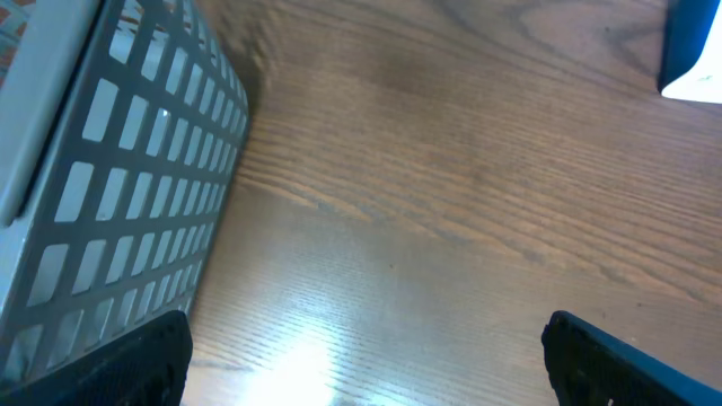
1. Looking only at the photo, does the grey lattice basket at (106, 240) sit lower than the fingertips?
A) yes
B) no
B
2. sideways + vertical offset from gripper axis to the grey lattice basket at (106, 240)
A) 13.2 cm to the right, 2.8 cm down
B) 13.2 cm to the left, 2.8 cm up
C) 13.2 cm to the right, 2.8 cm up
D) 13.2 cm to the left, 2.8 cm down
D
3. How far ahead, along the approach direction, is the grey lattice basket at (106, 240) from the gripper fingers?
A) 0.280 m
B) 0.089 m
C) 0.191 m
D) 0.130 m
B
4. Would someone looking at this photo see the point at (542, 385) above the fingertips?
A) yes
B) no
B
